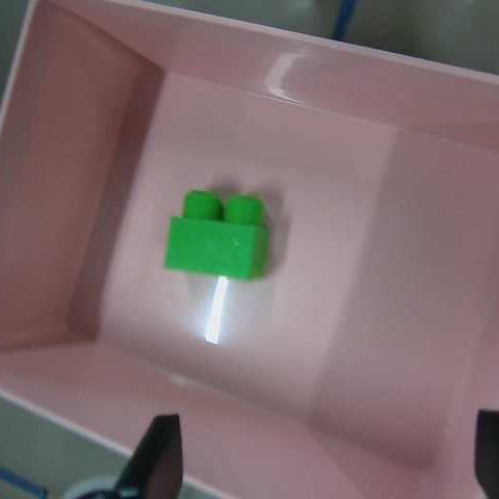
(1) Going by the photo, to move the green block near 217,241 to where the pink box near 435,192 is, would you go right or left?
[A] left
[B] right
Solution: B
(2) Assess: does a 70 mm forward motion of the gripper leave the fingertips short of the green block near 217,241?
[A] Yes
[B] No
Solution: A
